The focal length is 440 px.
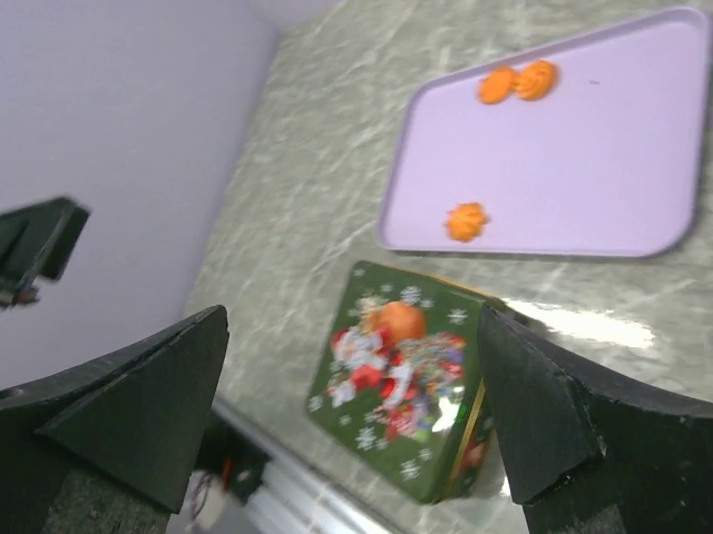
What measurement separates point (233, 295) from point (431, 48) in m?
0.476

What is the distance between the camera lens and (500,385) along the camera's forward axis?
0.123 meters

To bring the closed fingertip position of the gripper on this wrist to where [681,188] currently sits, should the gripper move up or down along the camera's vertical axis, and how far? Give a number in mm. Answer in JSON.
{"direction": "up", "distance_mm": 76}

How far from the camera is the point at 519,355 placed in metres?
0.108

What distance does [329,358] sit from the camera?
0.437 metres

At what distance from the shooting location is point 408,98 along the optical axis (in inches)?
22.51

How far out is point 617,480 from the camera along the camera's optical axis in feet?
0.215

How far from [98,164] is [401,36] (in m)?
0.530

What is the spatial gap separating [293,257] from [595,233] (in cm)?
40.5

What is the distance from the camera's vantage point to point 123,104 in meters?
0.738

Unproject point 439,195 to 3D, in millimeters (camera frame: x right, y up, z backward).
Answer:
(83, 77, -483)

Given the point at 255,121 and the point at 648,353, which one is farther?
the point at 255,121

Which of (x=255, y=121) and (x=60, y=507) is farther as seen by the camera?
(x=255, y=121)

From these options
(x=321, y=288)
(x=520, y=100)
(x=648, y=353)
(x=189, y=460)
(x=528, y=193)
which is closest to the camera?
(x=189, y=460)

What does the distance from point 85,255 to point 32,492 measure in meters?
0.778

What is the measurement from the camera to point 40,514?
6.9 cm

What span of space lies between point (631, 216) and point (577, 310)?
3.37 inches

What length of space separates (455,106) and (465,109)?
1.7cm

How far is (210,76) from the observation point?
0.832m

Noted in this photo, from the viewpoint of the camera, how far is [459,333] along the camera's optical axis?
0.341 m

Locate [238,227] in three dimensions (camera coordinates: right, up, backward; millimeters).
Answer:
(-223, 66, -779)

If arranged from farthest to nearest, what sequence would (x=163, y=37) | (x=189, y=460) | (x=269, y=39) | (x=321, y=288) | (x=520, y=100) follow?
(x=269, y=39)
(x=163, y=37)
(x=321, y=288)
(x=520, y=100)
(x=189, y=460)

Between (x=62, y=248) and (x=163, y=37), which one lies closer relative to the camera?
(x=62, y=248)

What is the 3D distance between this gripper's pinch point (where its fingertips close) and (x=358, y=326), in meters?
0.274

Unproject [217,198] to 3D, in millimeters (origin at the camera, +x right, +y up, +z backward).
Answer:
(-291, 131, -867)

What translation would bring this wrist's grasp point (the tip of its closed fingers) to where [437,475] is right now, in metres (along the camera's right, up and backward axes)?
(0.060, -0.140, -0.177)

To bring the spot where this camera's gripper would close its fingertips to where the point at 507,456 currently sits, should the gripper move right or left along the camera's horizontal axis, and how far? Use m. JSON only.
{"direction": "right", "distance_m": 0.044}
